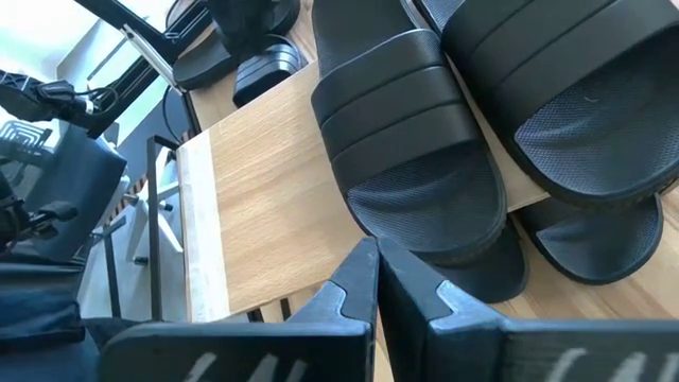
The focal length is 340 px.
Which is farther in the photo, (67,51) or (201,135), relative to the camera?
(67,51)

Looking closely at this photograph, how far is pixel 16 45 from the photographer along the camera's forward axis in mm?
2884

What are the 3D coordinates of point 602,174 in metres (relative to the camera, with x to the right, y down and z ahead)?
(0.131, -0.009, 0.172)

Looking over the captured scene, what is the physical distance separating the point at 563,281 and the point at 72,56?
13.914 feet

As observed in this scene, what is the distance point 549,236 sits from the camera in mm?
302

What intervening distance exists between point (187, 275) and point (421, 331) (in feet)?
1.003

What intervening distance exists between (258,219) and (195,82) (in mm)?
457

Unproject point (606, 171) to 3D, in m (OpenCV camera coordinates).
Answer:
(0.133, -0.010, 0.172)

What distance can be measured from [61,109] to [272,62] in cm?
53.4

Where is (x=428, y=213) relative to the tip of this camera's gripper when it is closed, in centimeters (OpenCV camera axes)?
(4.1, -0.5, 10.5)

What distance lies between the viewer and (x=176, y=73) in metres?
0.654

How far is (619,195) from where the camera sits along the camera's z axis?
6.46 inches

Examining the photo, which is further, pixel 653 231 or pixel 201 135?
pixel 201 135

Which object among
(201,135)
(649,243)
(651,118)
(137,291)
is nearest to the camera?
(651,118)

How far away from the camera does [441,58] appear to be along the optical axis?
20.1 cm

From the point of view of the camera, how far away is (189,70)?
63.9 cm

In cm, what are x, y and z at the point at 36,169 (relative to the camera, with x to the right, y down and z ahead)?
(-143.6, -10.4, 157.0)

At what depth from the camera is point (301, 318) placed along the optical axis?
0.058 metres

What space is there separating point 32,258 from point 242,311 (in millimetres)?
2284

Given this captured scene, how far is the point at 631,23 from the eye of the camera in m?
0.161

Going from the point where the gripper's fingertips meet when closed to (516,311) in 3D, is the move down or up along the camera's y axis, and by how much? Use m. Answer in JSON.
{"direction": "down", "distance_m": 0.094}

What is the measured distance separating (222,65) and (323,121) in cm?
46.5

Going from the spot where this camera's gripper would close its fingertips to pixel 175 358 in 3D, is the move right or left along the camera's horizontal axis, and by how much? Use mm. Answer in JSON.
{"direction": "left", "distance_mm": 28}

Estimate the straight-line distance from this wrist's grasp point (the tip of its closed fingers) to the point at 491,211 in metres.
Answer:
0.113

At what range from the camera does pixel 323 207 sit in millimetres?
273

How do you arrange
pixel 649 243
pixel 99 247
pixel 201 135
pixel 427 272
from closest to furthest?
1. pixel 427 272
2. pixel 649 243
3. pixel 201 135
4. pixel 99 247

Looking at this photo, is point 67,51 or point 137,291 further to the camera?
point 67,51
